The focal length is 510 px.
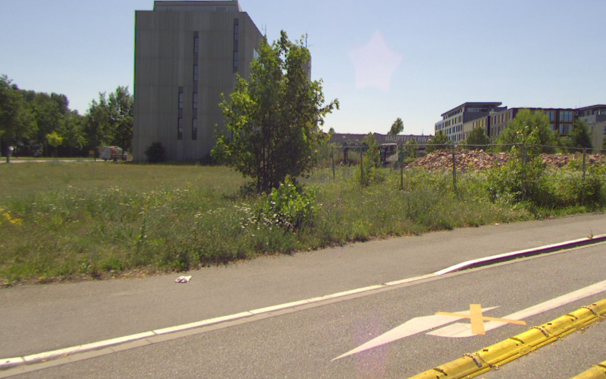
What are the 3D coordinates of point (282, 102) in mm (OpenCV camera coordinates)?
(-656, -2743, 16589)

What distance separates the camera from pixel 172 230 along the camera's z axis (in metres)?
8.62

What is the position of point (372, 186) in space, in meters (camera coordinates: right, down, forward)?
(2.83, -0.13, 20.65)

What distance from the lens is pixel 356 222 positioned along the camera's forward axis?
974 cm

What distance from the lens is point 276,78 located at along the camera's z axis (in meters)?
16.6

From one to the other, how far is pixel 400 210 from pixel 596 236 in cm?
410

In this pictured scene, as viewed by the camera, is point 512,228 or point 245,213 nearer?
point 245,213

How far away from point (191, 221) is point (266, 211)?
4.55 ft

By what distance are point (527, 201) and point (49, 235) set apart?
1134cm

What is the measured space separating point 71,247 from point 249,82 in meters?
10.9

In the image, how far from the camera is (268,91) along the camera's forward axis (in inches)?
616

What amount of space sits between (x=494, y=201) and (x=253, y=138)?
7734 millimetres

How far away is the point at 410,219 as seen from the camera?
1060 cm

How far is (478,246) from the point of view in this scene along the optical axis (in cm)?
877

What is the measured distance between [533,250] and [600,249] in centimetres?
153

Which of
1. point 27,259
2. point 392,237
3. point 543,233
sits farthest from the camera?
point 543,233

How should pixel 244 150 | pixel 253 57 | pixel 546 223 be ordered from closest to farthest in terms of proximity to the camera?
pixel 546 223 → pixel 244 150 → pixel 253 57

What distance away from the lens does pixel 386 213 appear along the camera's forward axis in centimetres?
1070

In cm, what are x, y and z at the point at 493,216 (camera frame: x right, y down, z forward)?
(462, 62, 1219)

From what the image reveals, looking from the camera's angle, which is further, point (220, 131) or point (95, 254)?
point (220, 131)

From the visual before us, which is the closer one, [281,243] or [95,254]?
[95,254]

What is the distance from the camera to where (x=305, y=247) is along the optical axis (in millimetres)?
8445

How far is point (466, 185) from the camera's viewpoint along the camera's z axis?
54.5 ft
